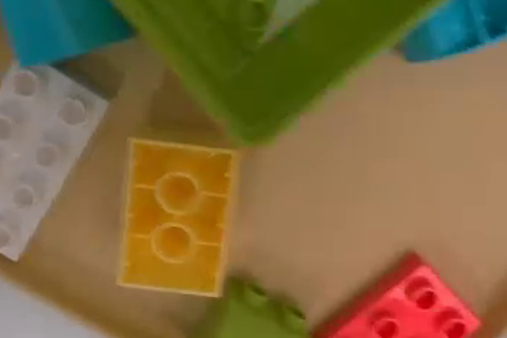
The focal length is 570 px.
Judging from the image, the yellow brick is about 0.05 m long.
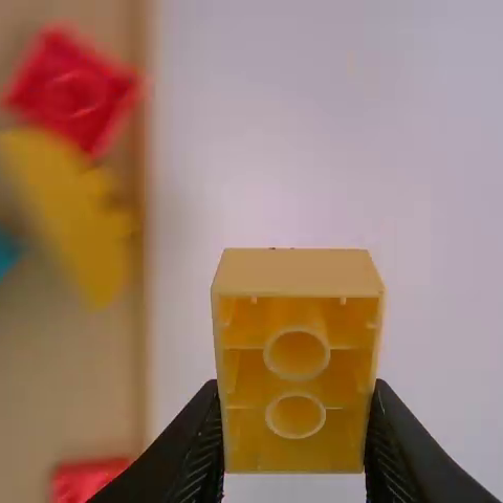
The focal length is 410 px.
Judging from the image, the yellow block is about 0.05 m long.
